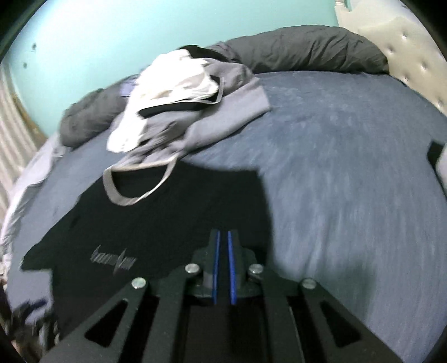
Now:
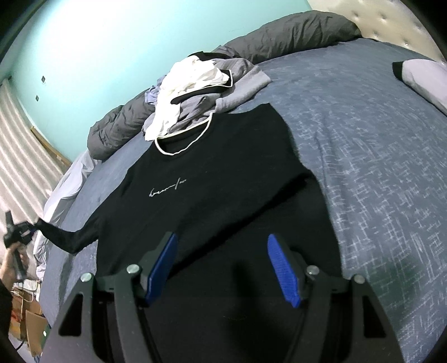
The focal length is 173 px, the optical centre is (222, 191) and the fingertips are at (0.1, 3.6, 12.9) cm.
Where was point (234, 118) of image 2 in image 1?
[199, 179]
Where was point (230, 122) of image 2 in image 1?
[192, 189]
